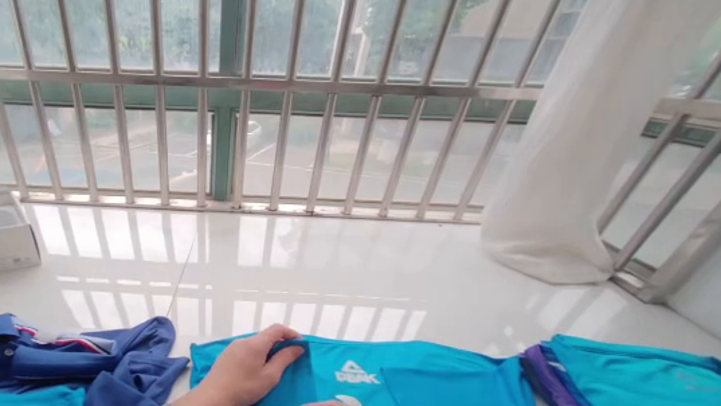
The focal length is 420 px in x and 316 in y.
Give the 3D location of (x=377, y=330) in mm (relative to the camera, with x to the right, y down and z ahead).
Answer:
(60, 582, 1461)

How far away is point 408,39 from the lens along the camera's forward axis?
1.048 metres

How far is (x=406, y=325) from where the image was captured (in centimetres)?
147.6

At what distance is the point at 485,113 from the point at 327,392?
970 mm

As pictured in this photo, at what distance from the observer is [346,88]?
101.9 centimetres

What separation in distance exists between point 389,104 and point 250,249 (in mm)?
620

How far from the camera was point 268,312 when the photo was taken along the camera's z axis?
1358 millimetres

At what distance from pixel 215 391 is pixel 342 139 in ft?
2.888

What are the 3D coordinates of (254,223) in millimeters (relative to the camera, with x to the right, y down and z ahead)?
(-295, 70, 1155)

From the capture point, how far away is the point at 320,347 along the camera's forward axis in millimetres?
518

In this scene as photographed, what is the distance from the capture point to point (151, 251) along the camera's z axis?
3.839 feet

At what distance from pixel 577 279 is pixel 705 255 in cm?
19.1

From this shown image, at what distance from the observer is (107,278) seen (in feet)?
4.030

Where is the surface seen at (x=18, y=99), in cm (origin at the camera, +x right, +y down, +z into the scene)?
(-82.1, -35.1, 87.9)

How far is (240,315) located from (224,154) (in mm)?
735

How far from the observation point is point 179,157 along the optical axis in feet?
8.118

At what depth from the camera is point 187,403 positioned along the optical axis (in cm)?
31.0
